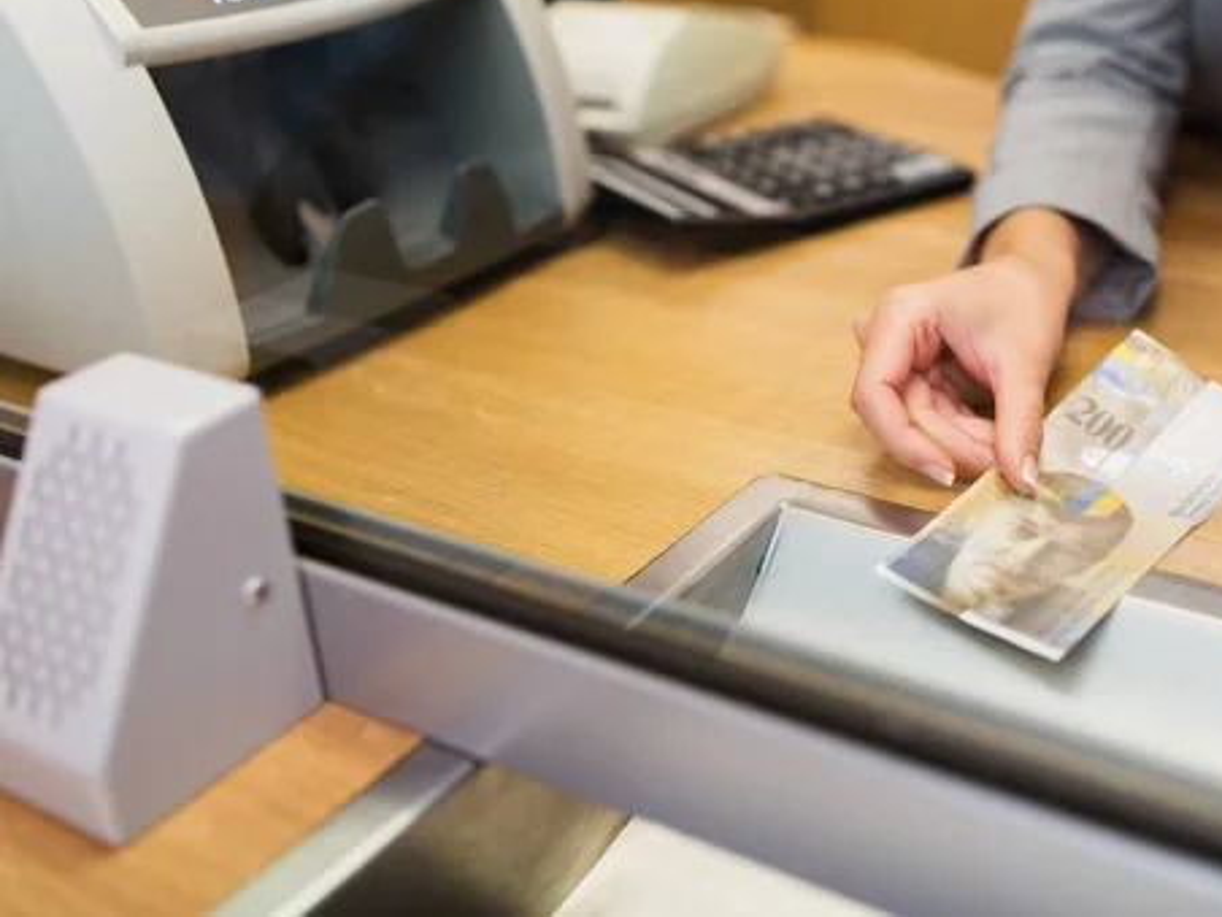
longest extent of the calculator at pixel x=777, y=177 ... 19.6 centimeters.
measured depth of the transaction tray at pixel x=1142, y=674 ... 78.7 centimeters.
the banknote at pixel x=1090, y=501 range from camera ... 88.2 centimeters.
